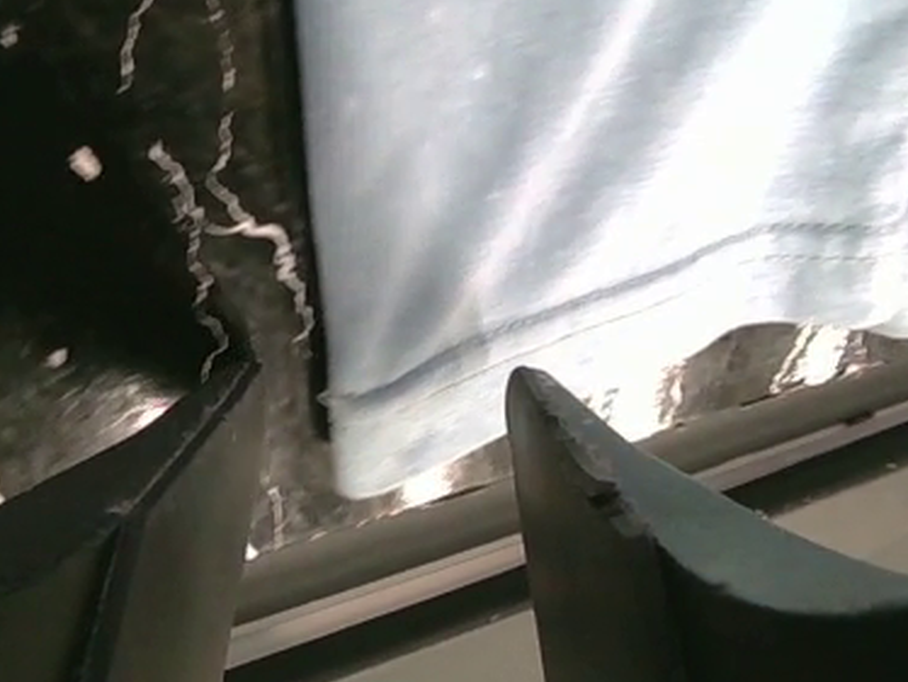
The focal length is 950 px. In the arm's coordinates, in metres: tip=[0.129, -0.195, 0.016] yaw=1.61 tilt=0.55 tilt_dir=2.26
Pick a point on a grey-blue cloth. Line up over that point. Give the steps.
Grey-blue cloth: pixel (729, 1)
Spot straight below the gripper: (368, 381)
Offset right in the image ≈ 0.067 m
Offset up in the image ≈ 0.053 m
Image right, in the arm's axes = (cos(yaw), sin(yaw)) = (cos(1.61), sin(1.61)) = (-0.039, 0.999)
Image up, in the arm's axes = (-sin(yaw), cos(yaw)) = (-0.999, -0.039)
Move = offset right × image right + offset up × image up = 0.067 × (-0.039, 0.999) + 0.053 × (-0.999, -0.039) = (-0.056, 0.065) m
New position = tip + move = (0.129, -0.195) + (-0.056, 0.065) = (0.073, -0.130) m
Length of the move = √((-0.056)² + 0.065²) = 0.086 m
Already lined up (within 0.02 m)? 0.086 ≥ 0.02, so no
